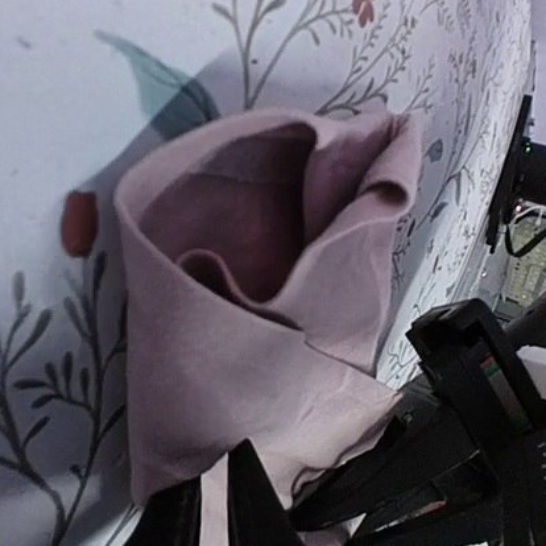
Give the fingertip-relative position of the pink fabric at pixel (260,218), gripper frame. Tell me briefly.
I'd say 0.9 cm to the right, 5.1 cm up and 1.9 cm forward.

